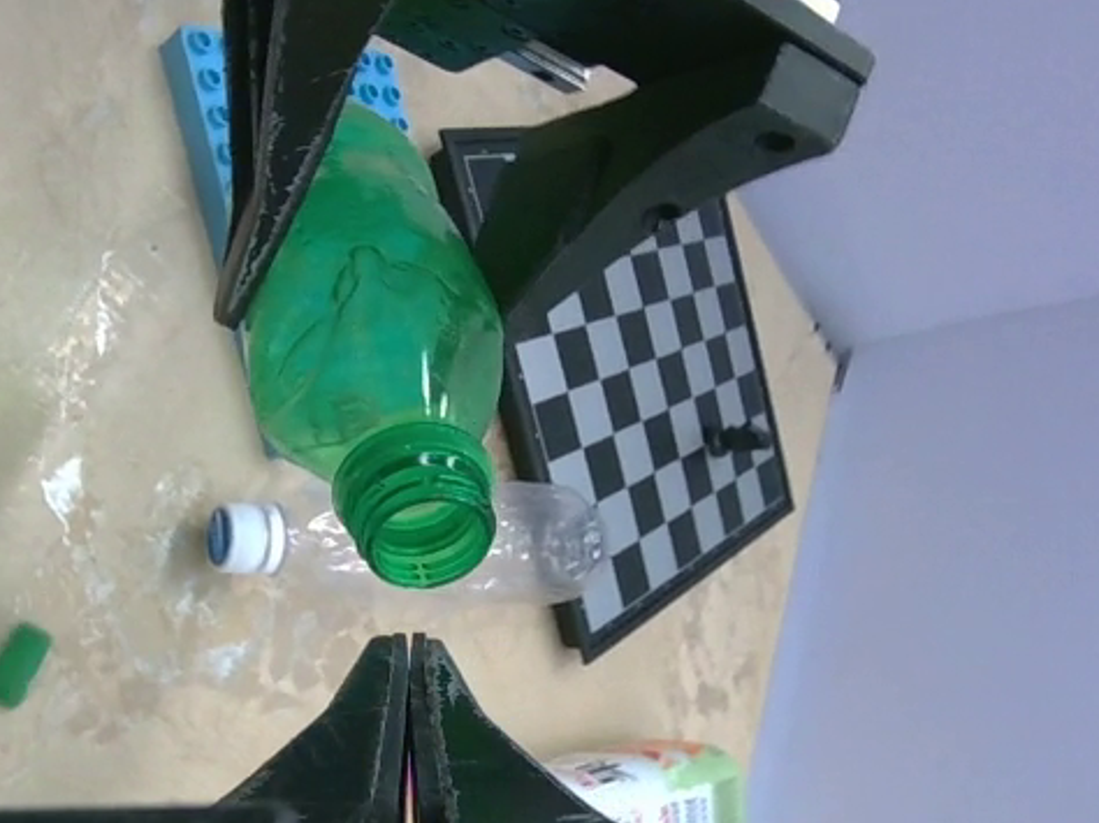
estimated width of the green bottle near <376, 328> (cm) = 5.7
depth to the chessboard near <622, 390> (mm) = 590
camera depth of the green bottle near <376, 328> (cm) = 18.7
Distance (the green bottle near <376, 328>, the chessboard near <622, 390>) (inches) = 17.0
